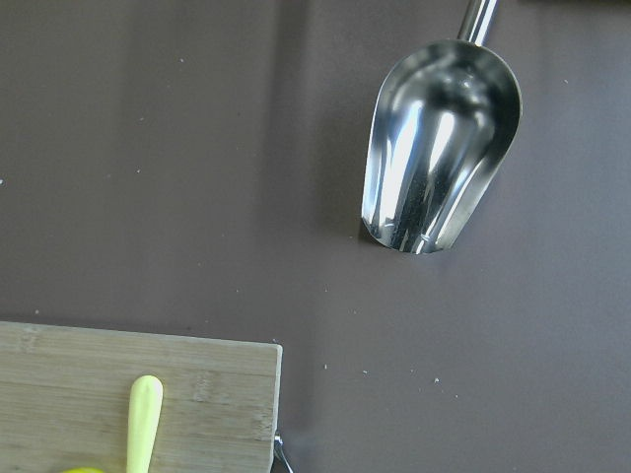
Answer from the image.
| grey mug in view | no |
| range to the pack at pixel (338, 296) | can't see any pack |
| pixel of the metal scoop | (439, 188) |
| depth of the surface at (30, 293) | 35.5 centimetres |
| est. distance the surface at (421, 34) to the surface at (385, 395) | 27.8 centimetres |
